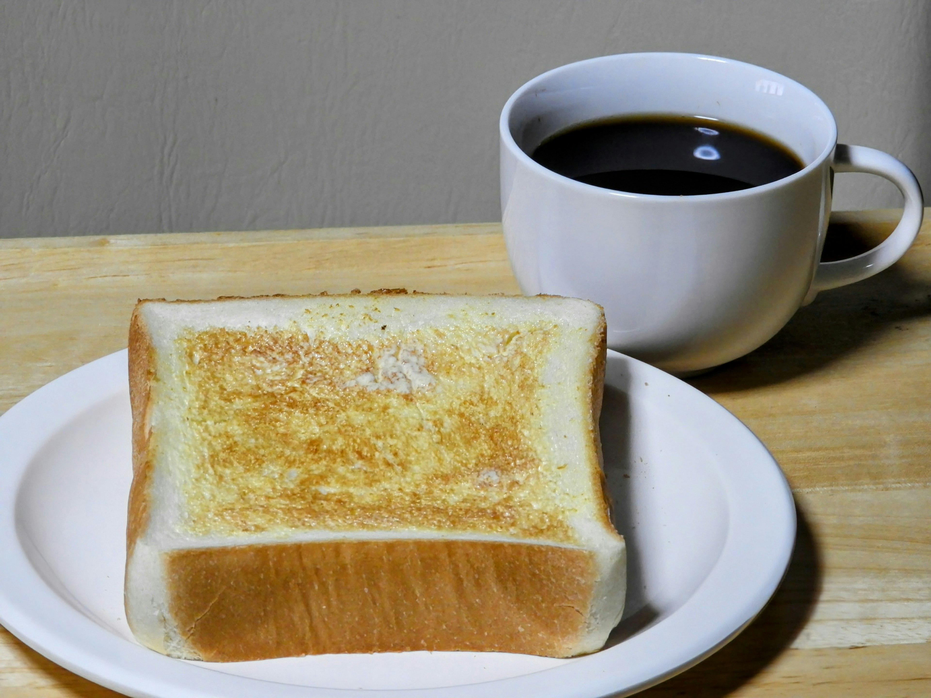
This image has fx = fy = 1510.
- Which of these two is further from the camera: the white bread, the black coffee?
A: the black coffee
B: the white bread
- A: the black coffee
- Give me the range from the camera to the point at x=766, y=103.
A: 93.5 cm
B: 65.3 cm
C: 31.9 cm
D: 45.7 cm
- D: 45.7 cm
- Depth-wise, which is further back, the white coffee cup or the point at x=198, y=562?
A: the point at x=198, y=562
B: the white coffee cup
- B: the white coffee cup
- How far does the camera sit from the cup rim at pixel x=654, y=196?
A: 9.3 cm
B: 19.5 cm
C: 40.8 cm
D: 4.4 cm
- C: 40.8 cm
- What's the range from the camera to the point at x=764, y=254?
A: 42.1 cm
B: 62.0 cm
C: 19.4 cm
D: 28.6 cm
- A: 42.1 cm
